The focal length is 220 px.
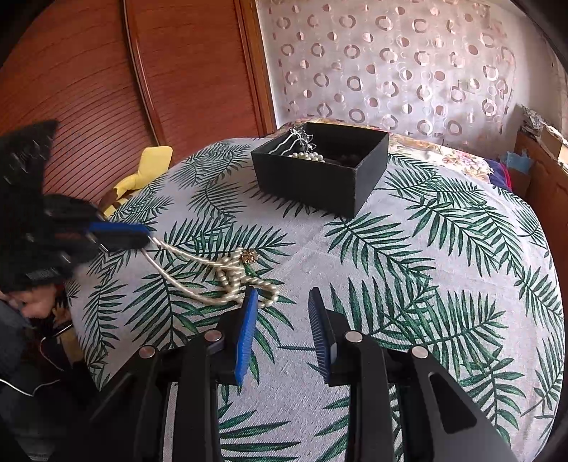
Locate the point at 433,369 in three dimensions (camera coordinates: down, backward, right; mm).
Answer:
(47, -52, 52)

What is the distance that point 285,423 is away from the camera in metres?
0.094

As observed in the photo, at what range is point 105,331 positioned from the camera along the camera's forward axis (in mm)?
151

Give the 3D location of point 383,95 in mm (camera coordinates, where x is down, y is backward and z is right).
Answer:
(-1216, -1548, 886)

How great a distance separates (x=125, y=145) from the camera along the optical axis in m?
0.696

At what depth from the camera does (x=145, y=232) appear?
0.144 meters

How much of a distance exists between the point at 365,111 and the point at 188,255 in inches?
82.72

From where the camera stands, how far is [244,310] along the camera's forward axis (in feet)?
0.316

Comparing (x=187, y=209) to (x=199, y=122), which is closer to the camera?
(x=187, y=209)

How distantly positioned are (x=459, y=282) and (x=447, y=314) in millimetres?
36

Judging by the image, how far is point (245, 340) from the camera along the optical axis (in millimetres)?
79

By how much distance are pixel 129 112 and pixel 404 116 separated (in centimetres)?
202.0

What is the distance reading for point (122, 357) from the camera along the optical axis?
130 millimetres

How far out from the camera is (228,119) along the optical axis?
1115mm

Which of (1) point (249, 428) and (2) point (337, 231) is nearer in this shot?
(1) point (249, 428)

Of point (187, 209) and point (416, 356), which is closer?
point (416, 356)
